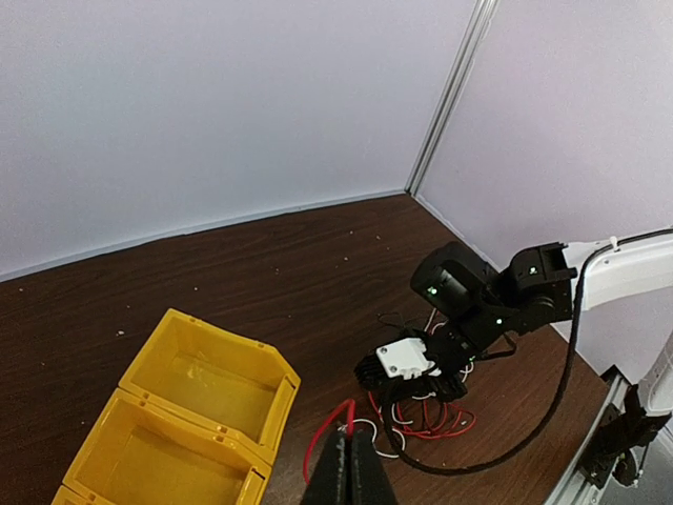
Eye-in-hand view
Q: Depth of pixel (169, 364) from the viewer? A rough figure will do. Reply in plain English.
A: 16 in, roughly.
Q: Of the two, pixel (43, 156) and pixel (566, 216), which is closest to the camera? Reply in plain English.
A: It looks like pixel (43, 156) is nearer.
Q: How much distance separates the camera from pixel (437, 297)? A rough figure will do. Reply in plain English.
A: Roughly 14 in from the viewpoint.
